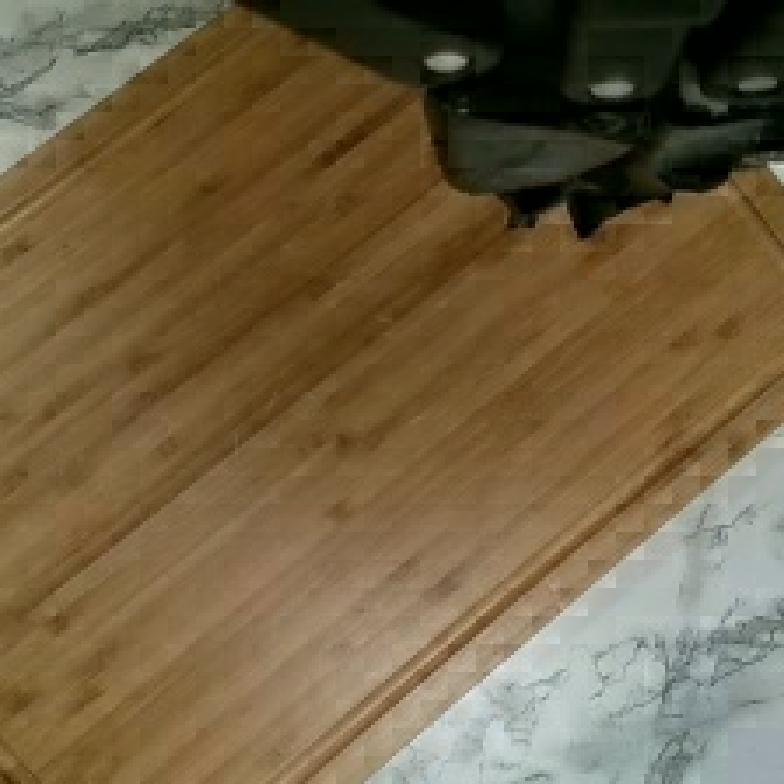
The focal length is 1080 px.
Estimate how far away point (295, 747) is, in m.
0.427
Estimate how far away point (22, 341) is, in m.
0.460
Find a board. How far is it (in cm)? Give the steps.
Pixel: (274, 488)
Endpoints: (89, 113), (499, 659)
Apparent span = √((499 - 89)² + (659 - 113)²) = 683 px
True span ≈ 29.4 cm
Depth = focal length · true span / apparent span = 1080 · 29.4 / 683 = 46.5 cm
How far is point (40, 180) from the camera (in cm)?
47.5
